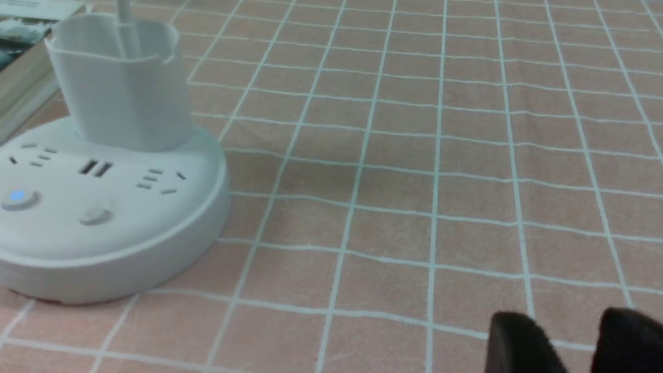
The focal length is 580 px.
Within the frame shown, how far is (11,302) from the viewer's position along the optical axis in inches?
10.77

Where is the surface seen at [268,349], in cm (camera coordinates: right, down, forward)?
(-2.8, 7.2, 25.5)

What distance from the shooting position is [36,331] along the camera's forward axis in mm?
262

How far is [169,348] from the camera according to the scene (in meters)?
0.255

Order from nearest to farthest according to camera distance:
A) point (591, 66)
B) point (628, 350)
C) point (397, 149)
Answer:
1. point (628, 350)
2. point (397, 149)
3. point (591, 66)

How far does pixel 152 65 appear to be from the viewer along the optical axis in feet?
0.921

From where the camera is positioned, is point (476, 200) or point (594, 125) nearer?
point (476, 200)

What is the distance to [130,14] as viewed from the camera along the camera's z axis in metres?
0.290

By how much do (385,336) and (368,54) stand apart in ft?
0.869

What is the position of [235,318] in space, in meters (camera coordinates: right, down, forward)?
(-0.044, 0.061, 0.267)

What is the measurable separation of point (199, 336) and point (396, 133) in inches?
7.41

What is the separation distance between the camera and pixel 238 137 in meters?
0.375

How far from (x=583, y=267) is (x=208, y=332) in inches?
7.40

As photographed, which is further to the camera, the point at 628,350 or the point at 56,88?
the point at 56,88

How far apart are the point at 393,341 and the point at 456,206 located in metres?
0.100

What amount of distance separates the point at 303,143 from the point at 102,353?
174mm

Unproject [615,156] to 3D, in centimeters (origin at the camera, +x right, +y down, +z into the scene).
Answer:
(18.0, -1.9, 36.6)

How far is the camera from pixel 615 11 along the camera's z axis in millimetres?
529

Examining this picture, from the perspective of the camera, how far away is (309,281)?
0.284 meters

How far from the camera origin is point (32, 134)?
32.2 cm

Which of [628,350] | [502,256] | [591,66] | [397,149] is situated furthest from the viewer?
[591,66]

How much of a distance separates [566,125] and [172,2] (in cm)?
35.5
